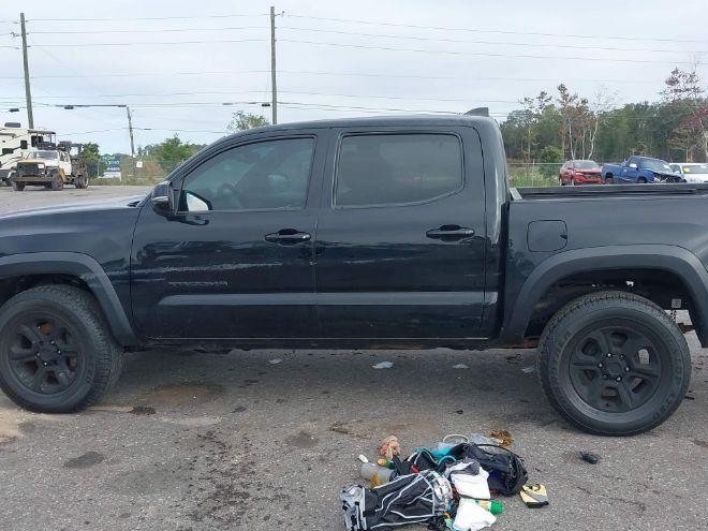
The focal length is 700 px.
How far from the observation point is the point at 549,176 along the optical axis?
1547 inches

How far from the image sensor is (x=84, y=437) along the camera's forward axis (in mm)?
4274

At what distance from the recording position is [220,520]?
10.7 ft

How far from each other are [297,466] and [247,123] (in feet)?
175

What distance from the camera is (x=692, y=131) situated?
5015cm

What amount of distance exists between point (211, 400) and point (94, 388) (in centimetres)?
75

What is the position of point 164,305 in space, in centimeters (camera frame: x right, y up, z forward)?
(-116, -24, 439)

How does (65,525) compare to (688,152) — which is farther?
(688,152)

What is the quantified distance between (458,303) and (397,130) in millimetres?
1118

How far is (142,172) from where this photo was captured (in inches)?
2061

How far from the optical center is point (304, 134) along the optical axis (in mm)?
4343

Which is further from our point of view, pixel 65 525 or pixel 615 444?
pixel 615 444

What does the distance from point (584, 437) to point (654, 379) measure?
53cm

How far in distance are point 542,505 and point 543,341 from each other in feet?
3.50

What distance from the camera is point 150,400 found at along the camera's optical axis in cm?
488

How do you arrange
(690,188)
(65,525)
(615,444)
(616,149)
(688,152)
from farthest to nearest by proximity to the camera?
(616,149)
(688,152)
(690,188)
(615,444)
(65,525)

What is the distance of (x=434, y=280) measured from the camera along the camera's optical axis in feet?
13.5

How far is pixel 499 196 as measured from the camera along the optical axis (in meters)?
4.08

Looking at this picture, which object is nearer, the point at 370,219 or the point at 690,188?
the point at 370,219

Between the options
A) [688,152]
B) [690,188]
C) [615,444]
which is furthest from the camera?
[688,152]

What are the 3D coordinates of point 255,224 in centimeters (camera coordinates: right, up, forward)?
(-59, 25, 424)

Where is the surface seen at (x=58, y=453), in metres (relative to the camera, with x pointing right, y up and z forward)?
(-1.65, -1.05, 4.05)

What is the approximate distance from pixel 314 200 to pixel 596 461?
2.17 m
